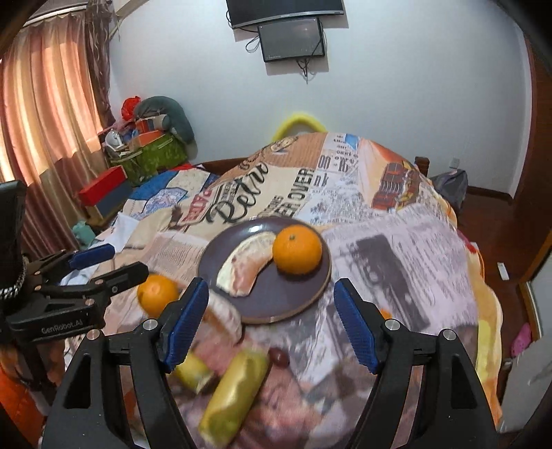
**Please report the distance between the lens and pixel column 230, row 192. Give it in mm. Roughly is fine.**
520 mm

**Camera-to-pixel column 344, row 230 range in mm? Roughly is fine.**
341 mm

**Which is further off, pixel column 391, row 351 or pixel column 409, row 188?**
Pixel column 409, row 188

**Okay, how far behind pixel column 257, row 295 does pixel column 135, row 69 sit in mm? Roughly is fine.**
959 mm

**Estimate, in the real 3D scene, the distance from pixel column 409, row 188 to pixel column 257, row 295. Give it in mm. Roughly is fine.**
426 mm

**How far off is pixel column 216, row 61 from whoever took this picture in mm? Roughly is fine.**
1157 mm

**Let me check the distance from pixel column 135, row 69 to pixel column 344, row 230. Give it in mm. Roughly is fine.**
2178 mm

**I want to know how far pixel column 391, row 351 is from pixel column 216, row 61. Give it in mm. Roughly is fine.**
1720 mm

